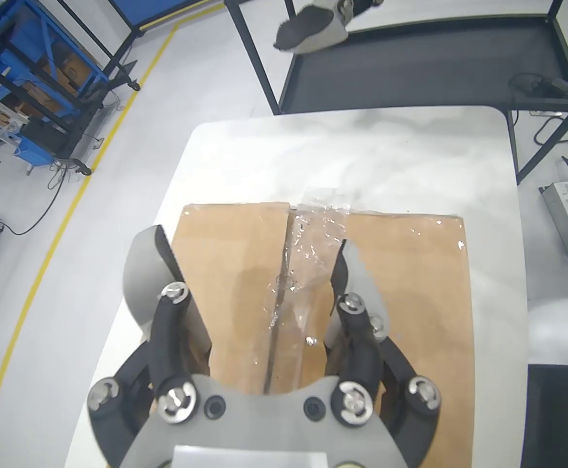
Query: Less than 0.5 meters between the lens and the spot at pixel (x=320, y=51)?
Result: No
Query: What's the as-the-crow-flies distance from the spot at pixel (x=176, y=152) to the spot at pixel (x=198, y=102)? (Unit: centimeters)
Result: Just about 45.6 centimeters.
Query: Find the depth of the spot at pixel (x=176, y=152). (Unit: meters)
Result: The depth is 1.544 meters.
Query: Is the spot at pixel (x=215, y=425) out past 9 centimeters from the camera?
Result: No
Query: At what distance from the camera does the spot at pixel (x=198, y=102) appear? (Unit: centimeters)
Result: 169.8 centimeters.
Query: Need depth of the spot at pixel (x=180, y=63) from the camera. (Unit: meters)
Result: 2.058 meters, roughly.
